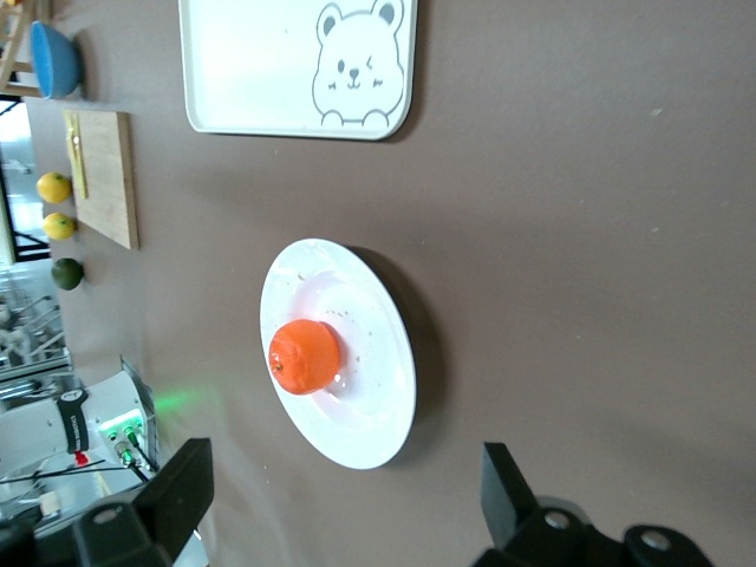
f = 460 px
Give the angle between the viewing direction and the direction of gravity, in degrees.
46°

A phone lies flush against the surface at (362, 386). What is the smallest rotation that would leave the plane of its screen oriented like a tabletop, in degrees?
1°

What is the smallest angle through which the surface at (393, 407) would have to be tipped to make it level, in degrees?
24°

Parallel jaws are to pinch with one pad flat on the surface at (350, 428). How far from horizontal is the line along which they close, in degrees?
66°

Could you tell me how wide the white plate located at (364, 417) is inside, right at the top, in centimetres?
21.5 centimeters

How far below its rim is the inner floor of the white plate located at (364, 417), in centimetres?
2.7 centimeters

